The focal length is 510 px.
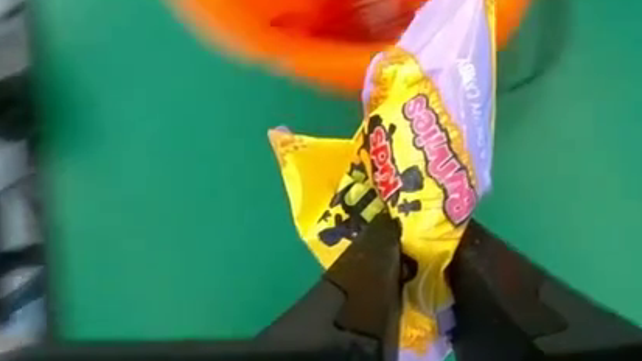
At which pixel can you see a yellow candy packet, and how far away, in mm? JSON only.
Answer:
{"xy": [409, 165], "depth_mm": 98}

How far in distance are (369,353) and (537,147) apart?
0.886 feet

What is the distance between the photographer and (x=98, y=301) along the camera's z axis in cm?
37.3

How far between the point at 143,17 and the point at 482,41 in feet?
1.114

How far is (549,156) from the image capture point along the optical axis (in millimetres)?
287

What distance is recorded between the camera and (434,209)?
95mm

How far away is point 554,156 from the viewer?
286mm

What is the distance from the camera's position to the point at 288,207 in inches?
13.17

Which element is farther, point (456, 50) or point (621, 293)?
point (621, 293)

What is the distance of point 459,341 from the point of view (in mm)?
88

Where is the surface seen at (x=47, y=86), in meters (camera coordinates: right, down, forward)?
(-0.208, -0.073, 0.403)

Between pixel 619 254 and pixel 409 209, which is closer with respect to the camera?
pixel 409 209

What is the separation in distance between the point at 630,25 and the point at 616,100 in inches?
1.83

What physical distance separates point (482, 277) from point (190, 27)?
0.342m

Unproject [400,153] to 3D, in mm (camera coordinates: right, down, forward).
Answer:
(16, -5, 98)

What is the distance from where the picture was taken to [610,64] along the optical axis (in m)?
0.281

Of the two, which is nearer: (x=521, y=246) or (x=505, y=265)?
(x=505, y=265)

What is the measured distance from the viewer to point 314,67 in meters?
0.199
